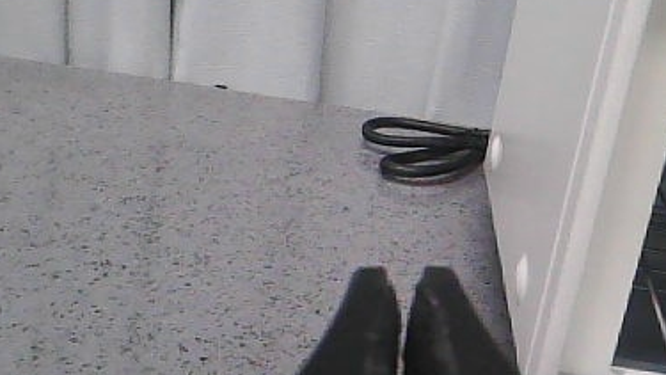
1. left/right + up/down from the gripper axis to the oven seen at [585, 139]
5.9 cm to the right, 4.3 cm down.
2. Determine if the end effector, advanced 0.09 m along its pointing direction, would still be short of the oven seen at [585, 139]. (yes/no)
Yes.
